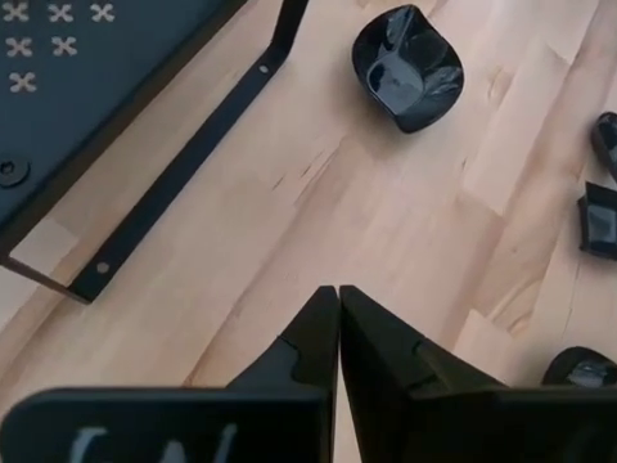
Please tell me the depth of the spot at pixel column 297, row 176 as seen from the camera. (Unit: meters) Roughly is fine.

0.28 m

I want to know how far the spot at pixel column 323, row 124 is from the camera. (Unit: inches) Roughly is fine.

12 in

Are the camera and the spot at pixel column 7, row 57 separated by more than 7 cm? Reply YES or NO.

YES

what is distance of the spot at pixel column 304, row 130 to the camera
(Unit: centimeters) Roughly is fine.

29 cm

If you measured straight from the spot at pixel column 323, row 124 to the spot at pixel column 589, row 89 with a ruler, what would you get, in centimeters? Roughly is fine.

28 cm

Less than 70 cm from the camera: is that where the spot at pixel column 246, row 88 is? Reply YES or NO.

YES

